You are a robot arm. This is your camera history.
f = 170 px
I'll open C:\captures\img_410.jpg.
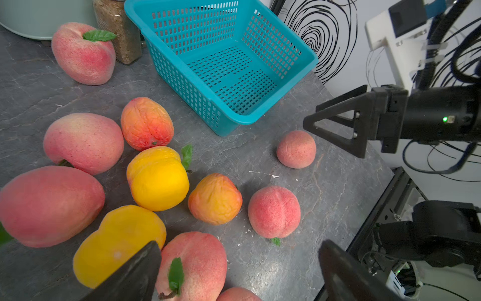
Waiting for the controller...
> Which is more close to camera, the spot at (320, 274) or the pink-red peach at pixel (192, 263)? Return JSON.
{"result": "pink-red peach at pixel (192, 263)"}
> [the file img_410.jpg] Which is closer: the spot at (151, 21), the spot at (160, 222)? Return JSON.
{"result": "spot at (160, 222)"}
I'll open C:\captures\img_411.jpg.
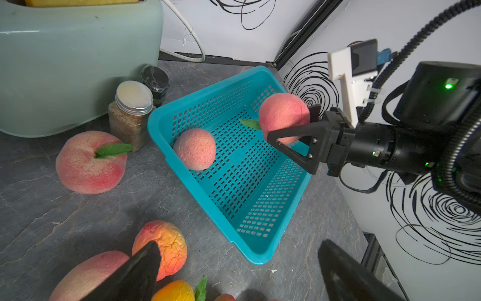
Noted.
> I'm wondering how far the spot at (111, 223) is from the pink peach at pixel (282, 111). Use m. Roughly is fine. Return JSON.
{"result_m": 0.29}
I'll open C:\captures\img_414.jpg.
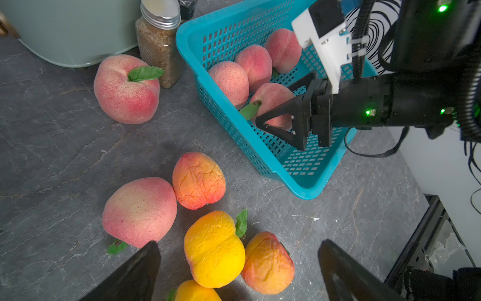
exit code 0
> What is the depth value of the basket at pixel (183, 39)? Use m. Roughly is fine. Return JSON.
{"result_m": 0.20}
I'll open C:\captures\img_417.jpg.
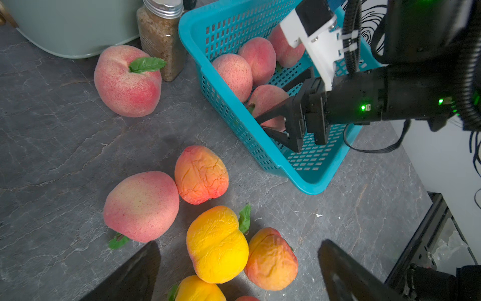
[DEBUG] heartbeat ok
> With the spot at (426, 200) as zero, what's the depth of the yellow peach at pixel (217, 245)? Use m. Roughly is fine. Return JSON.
{"result_m": -0.30}
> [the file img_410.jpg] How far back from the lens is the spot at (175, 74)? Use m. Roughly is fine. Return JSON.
{"result_m": 0.28}
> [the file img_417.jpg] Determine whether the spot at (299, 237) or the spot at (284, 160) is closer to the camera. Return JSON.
{"result": "spot at (284, 160)"}
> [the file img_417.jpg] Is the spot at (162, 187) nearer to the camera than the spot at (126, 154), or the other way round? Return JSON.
{"result": "spot at (162, 187)"}
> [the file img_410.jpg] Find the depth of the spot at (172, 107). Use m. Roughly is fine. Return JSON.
{"result_m": 0.33}
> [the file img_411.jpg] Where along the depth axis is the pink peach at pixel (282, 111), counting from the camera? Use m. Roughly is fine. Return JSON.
{"result_m": 0.23}
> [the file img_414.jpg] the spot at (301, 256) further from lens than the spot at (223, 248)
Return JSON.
{"result": true}
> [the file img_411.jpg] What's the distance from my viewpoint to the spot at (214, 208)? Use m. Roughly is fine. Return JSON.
{"result_m": 0.23}
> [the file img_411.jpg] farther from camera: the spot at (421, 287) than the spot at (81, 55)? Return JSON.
{"result": true}
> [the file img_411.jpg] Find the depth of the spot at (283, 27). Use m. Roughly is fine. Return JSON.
{"result_m": 0.61}
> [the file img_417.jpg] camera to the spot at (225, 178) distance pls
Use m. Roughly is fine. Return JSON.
{"result_m": 0.22}
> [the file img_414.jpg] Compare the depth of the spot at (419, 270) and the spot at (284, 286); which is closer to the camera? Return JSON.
{"result": "spot at (284, 286)"}
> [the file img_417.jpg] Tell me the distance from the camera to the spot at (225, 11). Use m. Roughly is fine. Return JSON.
{"result_m": 0.23}
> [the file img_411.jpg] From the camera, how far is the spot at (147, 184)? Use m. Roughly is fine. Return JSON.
{"result_m": 0.29}
